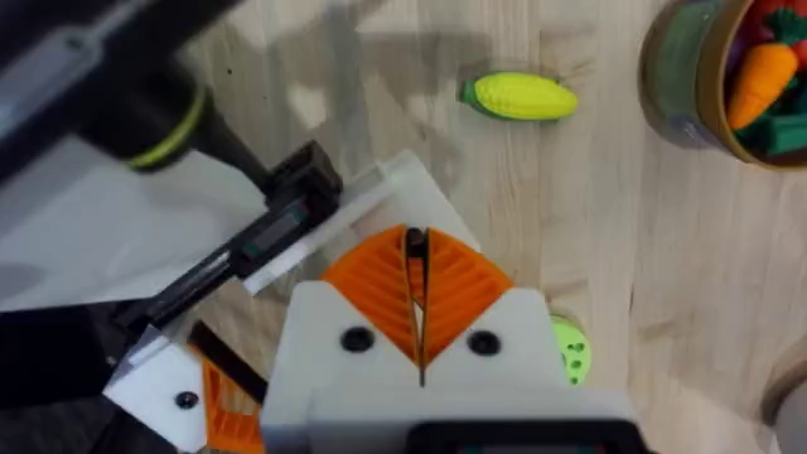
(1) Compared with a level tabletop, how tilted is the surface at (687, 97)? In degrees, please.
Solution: 85
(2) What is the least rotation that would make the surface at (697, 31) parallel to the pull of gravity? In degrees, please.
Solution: 5
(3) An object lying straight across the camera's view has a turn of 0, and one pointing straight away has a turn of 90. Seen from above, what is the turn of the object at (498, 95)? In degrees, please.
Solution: 1
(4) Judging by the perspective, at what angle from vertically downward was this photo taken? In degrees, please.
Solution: 21
